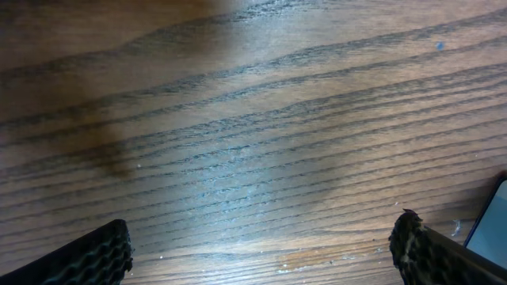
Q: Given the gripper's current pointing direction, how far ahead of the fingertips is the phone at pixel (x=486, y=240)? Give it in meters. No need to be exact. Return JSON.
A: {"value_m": 0.05}
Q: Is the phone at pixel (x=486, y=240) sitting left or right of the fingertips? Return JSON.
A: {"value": "right"}
